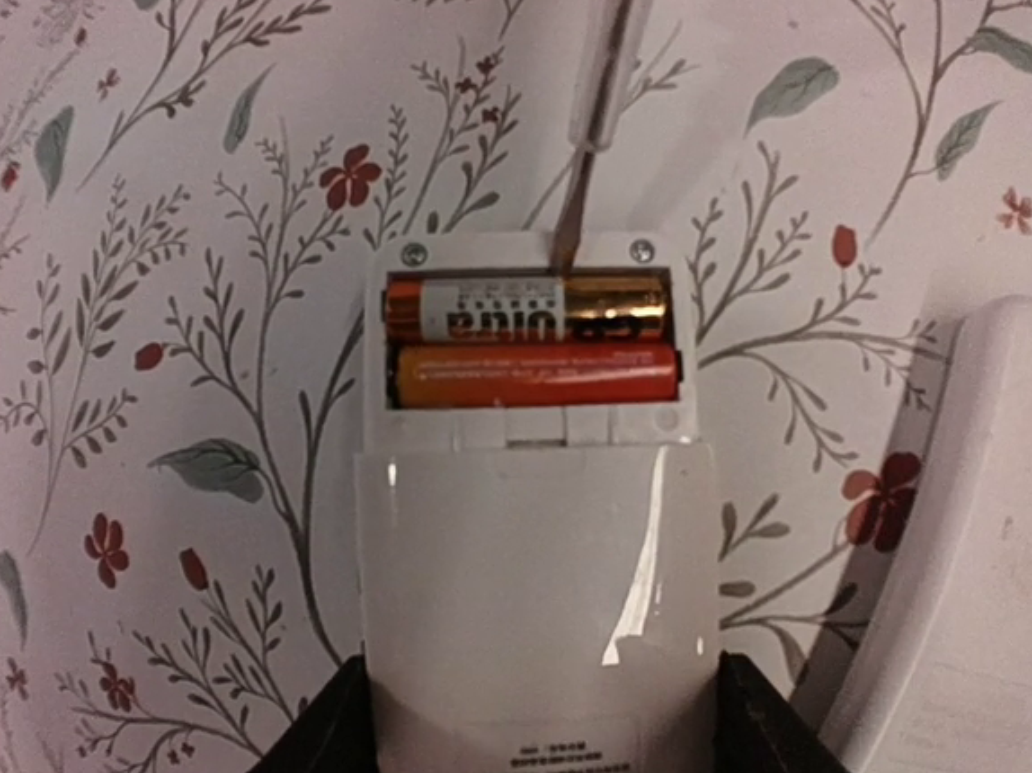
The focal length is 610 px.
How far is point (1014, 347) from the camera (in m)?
0.08
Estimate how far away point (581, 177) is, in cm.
11.0
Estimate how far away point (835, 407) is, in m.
0.10
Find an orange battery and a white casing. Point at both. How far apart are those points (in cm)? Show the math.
Orange battery: pixel (437, 376), depth ≈ 9.0 cm
White casing: pixel (538, 543), depth ≈ 8.6 cm
Difference across the image ≈ 2.8 cm
Depth difference = 9.0 − 8.6 = 0.4 cm
Total distance = √(difference across the image² + depth difference²) = √(2.8² + 0.4²) = 2.8 cm
